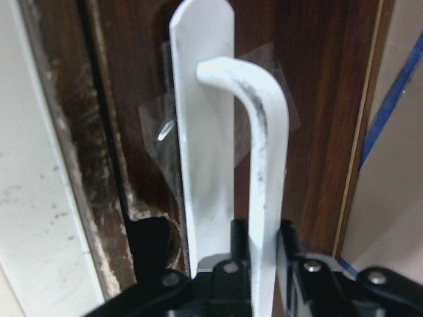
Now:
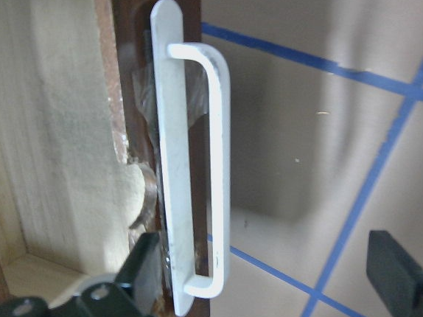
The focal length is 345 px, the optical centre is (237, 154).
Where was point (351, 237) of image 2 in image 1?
out of view
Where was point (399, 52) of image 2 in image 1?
out of view
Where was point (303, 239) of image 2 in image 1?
out of view
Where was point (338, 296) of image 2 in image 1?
out of view
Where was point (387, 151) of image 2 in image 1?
out of view
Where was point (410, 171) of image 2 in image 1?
out of view
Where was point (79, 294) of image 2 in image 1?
on the gripper
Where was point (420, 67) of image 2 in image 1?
out of view
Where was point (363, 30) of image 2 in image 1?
out of view
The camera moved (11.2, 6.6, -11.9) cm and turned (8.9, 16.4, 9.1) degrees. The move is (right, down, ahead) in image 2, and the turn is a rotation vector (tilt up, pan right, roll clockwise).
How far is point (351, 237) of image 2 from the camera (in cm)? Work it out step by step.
Same point in image 1: out of view, so can't triangulate
Estimated depth ≈ 33.6 cm
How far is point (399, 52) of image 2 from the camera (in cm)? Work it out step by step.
Same point in image 1: out of view, so can't triangulate
Estimated depth ≈ 26.3 cm
